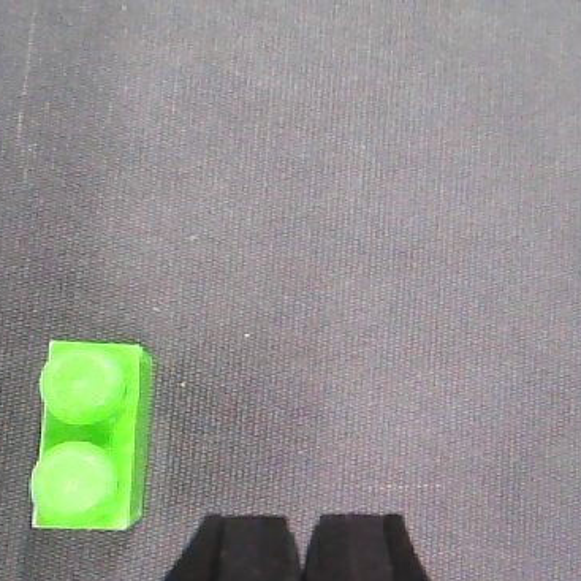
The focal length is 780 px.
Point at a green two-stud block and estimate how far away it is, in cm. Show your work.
Location: (91, 434)
Edge pixels: (84, 530), (98, 342)
Apparent size = √((98 - 84)² + (530 - 342)²) = 189 px
Physical size ≈ 5.9 cm
Distance = focal length · physical size / apparent size = 780 · 5.9 / 189 = 24.3 cm
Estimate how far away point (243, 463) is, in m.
0.290
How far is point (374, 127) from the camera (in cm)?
31.0
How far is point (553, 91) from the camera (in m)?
0.321
